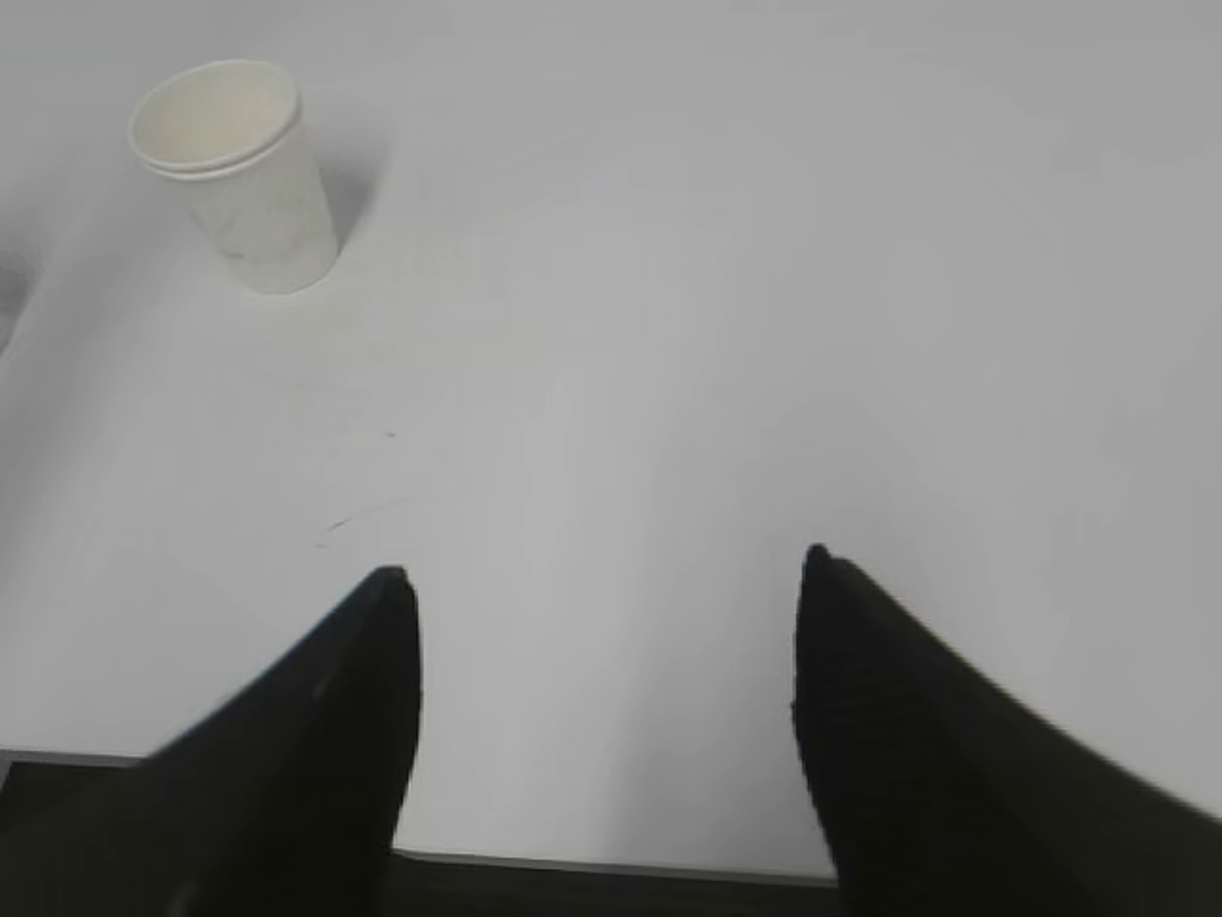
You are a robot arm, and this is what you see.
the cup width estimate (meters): 0.06
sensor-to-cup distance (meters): 0.40
